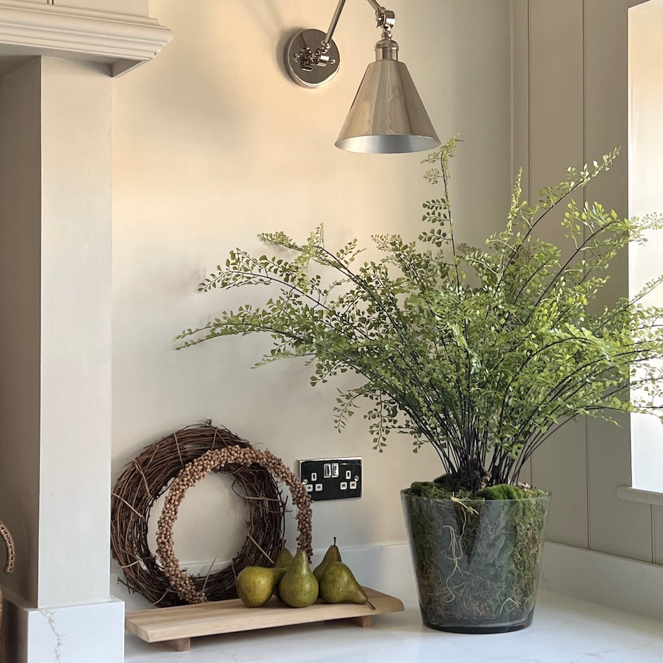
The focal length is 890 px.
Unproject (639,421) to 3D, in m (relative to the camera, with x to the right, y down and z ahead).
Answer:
(0.58, 0.17, 1.67)

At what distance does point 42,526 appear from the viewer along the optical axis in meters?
1.22

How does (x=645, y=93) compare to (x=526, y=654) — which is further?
(x=645, y=93)

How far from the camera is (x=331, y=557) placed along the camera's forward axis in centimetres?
159

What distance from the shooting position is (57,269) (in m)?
1.25

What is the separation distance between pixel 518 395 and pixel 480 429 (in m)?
0.08

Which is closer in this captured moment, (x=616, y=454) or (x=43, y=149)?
(x=43, y=149)

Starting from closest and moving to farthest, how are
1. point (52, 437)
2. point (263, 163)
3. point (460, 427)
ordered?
point (52, 437) < point (460, 427) < point (263, 163)

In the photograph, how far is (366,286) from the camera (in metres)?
1.55

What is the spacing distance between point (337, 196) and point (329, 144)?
11 centimetres

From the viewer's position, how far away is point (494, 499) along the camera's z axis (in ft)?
4.71

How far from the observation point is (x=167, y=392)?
1638 mm

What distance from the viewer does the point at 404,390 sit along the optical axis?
4.94 feet

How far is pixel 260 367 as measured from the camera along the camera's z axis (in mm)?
1724

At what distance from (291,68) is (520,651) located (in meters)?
1.14

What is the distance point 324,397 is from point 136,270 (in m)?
0.45

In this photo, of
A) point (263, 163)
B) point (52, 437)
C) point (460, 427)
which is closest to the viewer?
point (52, 437)

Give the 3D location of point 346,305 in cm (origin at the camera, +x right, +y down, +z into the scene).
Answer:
(3, -5, 168)

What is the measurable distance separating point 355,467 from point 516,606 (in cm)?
46

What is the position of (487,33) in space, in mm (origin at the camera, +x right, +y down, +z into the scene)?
(348, -662, 1990)

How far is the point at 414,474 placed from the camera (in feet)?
6.18

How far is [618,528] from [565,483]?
161 mm

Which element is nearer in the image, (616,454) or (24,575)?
(24,575)
